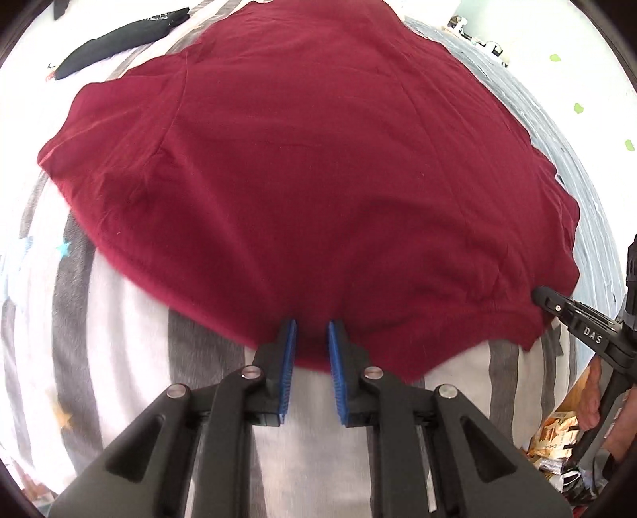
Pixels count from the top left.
From the camera, how far is pixel (444, 378)? No need to be exact.
Answer: Roughly 11 centimeters
Does pixel (336, 59) sit beyond the 6.7 centimeters mark from the camera?
Answer: Yes
How far do you reckon pixel (352, 319) is from pixel (444, 378)? No need to be exact.
Answer: Roughly 6 centimeters
Tell me if pixel (369, 193) is farther away than pixel (224, 325).
Answer: Yes
Let me check the distance from pixel (460, 117) to pixel (336, 59). No need to be exact.
Answer: Roughly 13 centimeters
Is the gap between the camera and pixel (122, 248) smaller than 7 centimeters?
Answer: No
Nearer to camera: pixel (352, 319), or pixel (460, 117)?
Answer: Pixel (352, 319)
How far from pixel (122, 248) is pixel (224, 325)? No need to be exact.
Answer: Roughly 7 centimeters
